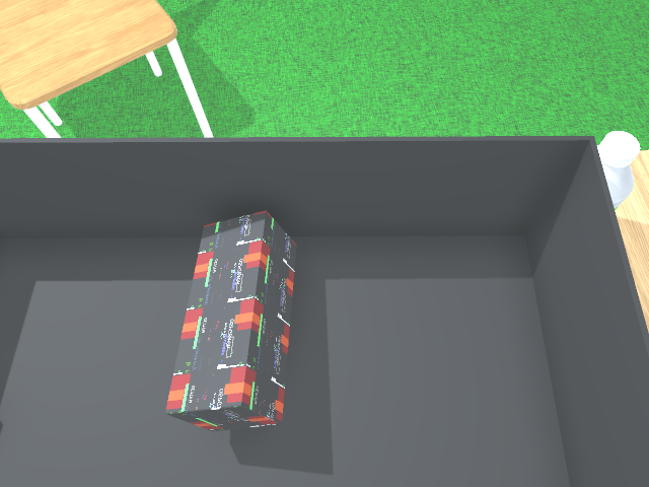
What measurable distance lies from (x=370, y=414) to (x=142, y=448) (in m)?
0.209

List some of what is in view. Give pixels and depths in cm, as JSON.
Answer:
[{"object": "box", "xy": [236, 327], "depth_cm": 41.6}]

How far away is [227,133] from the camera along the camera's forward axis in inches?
68.12

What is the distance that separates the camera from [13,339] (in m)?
0.517

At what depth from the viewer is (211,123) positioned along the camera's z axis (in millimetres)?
1752

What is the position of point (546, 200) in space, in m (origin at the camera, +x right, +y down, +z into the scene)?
(0.214, -0.042, 0.476)

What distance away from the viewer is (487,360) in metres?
0.484

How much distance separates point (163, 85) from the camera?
1837mm

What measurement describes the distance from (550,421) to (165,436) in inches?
13.95

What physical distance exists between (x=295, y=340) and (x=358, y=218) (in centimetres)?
13.8

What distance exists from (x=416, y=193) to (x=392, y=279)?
104mm

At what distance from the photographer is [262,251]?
17.75 inches

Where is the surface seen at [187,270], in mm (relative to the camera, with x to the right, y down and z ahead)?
(-145, 28, 542)

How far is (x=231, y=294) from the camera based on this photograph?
0.437 meters

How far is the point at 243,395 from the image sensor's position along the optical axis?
0.382m
